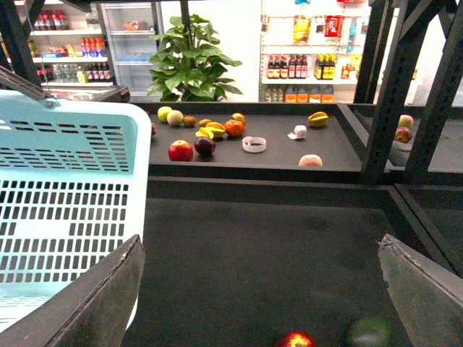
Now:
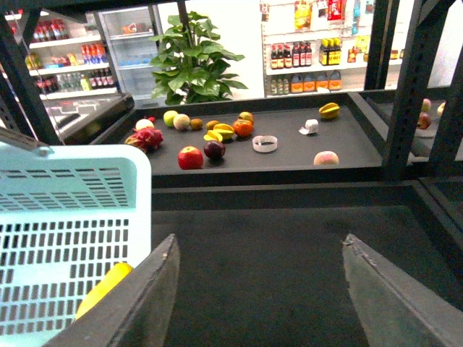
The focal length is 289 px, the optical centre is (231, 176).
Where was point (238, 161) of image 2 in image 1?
[227, 158]
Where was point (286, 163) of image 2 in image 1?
[273, 163]
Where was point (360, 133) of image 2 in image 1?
[345, 142]
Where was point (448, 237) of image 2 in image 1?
[415, 237]
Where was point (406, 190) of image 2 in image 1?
[382, 194]
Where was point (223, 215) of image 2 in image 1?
[207, 205]
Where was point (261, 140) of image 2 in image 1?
[251, 141]
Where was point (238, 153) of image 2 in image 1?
[227, 151]
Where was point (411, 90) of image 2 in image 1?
[391, 100]
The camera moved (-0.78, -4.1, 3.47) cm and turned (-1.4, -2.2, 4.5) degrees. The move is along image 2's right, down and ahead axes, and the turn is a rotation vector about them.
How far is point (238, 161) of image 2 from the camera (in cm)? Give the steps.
In image 1: (227, 158)
Lens distortion: small
With the camera's turn undone = (227, 158) rotated by (1.4, 2.2, -4.5) degrees = (236, 151)
Parallax in y = 151 - 161 = -10 px
Pixels from centre = 151 - 176 = -25 px
Depth = (focal length · move down - pixels from centre · move ahead) / parallax = (289 · (-4.1) - (-25) · 3.47) / (-10) = (-1184.9 - (-86.75)) / (-10) = -1098.15 / (-10) = 109.8 cm
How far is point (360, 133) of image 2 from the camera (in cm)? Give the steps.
In image 1: (345, 142)
Lens distortion: small
With the camera's turn undone = (345, 142) rotated by (1.4, 2.2, -4.5) degrees = (355, 125)
Parallax in y = 125 - 133 = -8 px, too small to triangulate
Depth ≈ 115.9 cm
